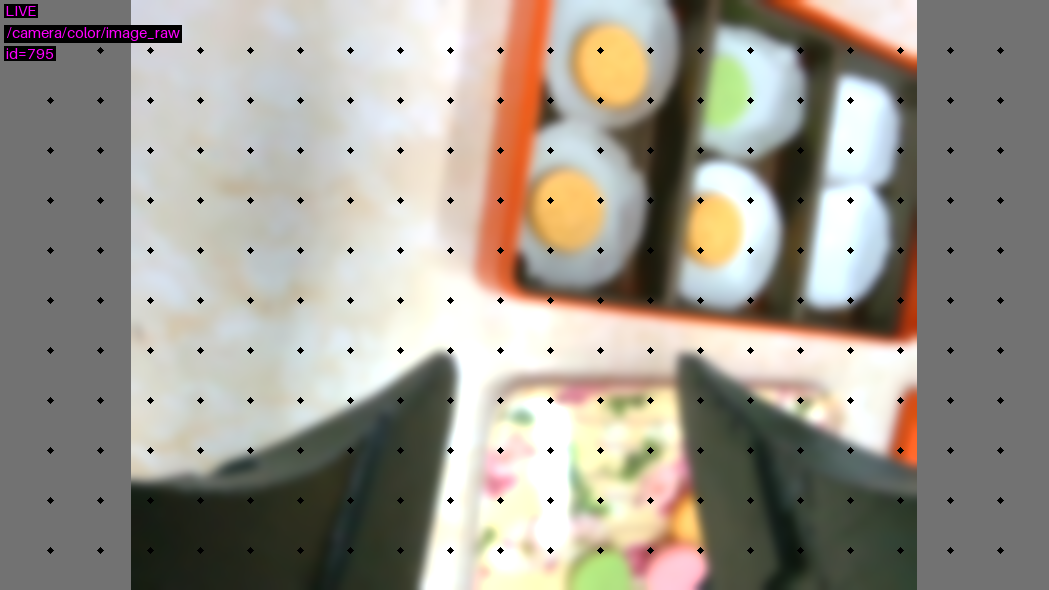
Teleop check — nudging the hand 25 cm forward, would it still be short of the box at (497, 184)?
No.

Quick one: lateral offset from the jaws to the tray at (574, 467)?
0.7 cm to the right, approximately.

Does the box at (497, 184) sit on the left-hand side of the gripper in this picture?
Yes.

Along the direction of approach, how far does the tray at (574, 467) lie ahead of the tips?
About 5.6 cm.

